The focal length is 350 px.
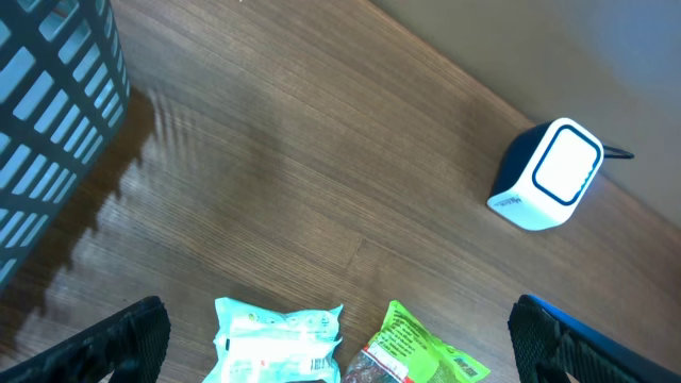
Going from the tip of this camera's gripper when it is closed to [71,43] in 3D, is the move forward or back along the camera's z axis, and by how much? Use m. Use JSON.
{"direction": "forward", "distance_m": 0.107}

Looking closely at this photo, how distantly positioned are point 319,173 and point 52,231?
25.2cm

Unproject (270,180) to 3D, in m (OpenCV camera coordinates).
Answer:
(-0.076, -0.013, 0.371)

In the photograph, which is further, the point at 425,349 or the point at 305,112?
the point at 305,112

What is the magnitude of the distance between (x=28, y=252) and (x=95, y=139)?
109 mm

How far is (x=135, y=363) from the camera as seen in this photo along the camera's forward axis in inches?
3.22

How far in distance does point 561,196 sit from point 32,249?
543 millimetres

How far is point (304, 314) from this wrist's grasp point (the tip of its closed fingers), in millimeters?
250

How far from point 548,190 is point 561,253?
0.13 metres

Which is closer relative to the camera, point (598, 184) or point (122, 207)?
point (122, 207)

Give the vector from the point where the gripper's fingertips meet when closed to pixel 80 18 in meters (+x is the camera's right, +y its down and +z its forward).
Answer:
(-0.151, -0.135, 0.104)

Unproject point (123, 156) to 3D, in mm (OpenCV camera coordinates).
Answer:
(-209, -34, 329)

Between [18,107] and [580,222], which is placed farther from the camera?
[580,222]

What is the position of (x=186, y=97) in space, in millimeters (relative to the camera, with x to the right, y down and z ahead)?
(-161, -99, 358)

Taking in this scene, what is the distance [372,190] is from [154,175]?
23.1 centimetres

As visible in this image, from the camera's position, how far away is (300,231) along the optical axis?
1.219 feet

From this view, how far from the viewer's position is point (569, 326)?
0.242 ft

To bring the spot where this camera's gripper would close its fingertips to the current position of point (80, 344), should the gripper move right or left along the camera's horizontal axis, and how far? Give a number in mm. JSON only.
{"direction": "left", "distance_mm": 50}

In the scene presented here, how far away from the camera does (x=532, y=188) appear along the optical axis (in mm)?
403

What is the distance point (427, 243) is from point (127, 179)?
330mm

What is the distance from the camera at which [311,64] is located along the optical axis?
410 mm

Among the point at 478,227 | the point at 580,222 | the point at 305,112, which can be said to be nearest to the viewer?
the point at 305,112

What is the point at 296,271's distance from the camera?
0.36m

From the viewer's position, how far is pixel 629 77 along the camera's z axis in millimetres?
393

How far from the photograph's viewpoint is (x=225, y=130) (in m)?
0.36

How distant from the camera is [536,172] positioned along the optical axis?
15.89 inches

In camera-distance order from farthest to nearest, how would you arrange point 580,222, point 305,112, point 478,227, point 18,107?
point 580,222
point 478,227
point 305,112
point 18,107
